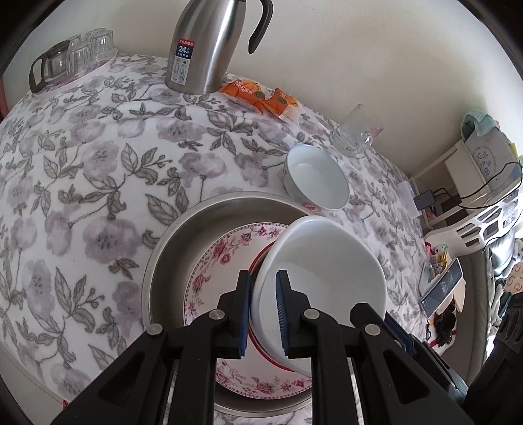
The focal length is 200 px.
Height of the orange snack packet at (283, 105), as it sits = 4 cm
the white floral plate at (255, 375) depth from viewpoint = 15 cm
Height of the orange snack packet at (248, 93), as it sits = 4 cm
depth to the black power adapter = 42 cm
